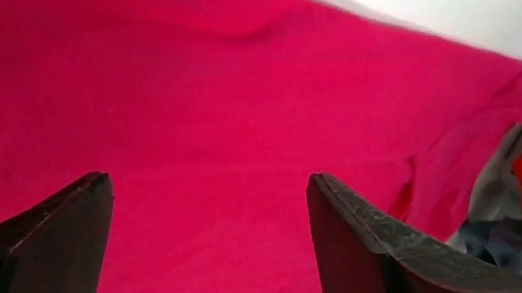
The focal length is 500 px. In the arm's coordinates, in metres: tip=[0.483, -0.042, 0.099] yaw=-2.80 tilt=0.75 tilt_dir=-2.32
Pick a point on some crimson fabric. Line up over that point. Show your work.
Crimson fabric: at (63, 43)
Spot straight below the gripper: (90, 84)
Offset right in the image: about -0.008 m
Offset up in the image: about 0.020 m
Image right, in the arm's axes = (cos(yaw), sin(yaw)) = (cos(-2.80), sin(-2.80)) = (-0.942, -0.335)
Image up, in the arm's axes = (-sin(yaw), cos(yaw)) = (0.335, -0.942)
Move = offset right * image right + offset up * image up = -0.008 * (-0.942, -0.335) + 0.020 * (0.335, -0.942) = (0.014, -0.016) m
Goal = tip + move = (0.483, -0.042) + (0.014, -0.016) = (0.497, -0.058) m
Length of the move = sqrt(0.014^2 + (-0.016)^2) = 0.021 m
Lined up before the move (within 0.02 m)? 0.021 >= 0.02, so no
